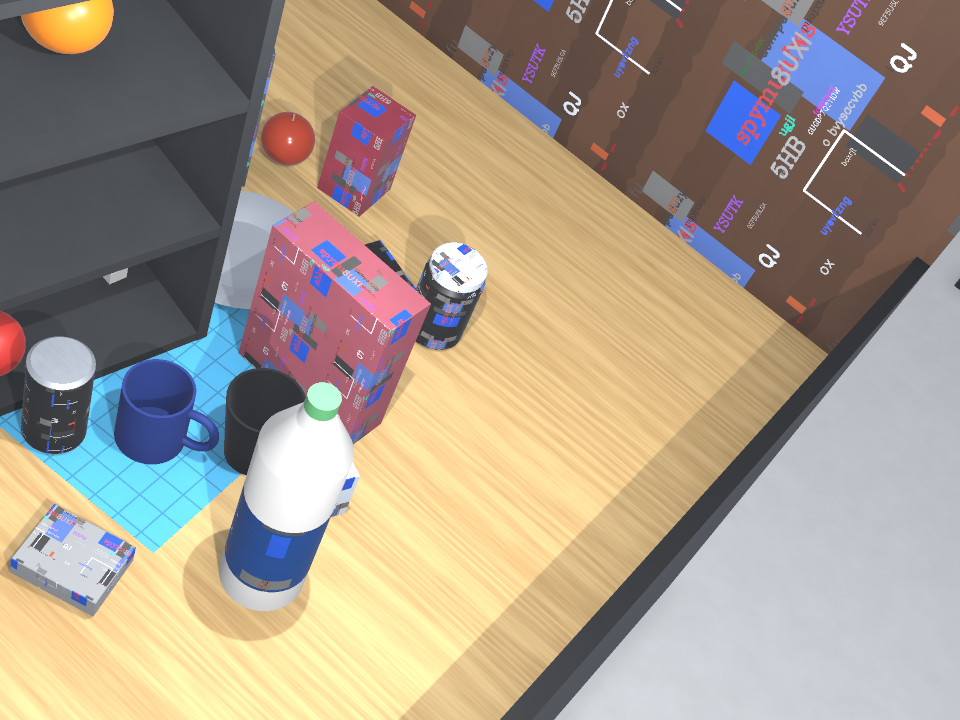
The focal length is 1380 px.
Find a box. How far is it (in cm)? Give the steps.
Position in the image: (365, 150)
Edge pixels: (345, 207), (384, 94)
Span in the image = sqrt((384 - 345)**2 + (207 - 94)**2) = 120 px
Real span ~ 15.4 cm
Depth = focal length * real span / span in the image = 1380 * 15.4 / 120 = 177.1 cm
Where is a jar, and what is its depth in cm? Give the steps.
Position in the image: (450, 293)
Edge pixels: (424, 345), (467, 246)
Span in the image = sqrt((467 - 424)**2 + (345 - 246)**2) = 108 px
Real span ~ 13.3 cm
Depth = focal length * real span / span in the image = 1380 * 13.3 / 108 = 169.9 cm
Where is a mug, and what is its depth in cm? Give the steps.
Position in the image: (159, 398)
Edge pixels: (146, 360), (172, 458)
Span in the image = sqrt((172 - 146)**2 + (458 - 360)**2) = 101 px
Real span ~ 10.8 cm
Depth = focal length * real span / span in the image = 1380 * 10.8 / 101 = 147.6 cm
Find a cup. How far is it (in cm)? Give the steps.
Position in the image: (254, 409)
Edge pixels: (224, 446), (282, 372)
Span in the image = sqrt((282 - 224)**2 + (446 - 372)**2) = 94 px
Real span ~ 9.9 cm
Depth = focal length * real span / span in the image = 1380 * 9.9 / 94 = 145.3 cm
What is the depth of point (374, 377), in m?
1.444
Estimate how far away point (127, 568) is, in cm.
138.0
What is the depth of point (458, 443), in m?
1.600
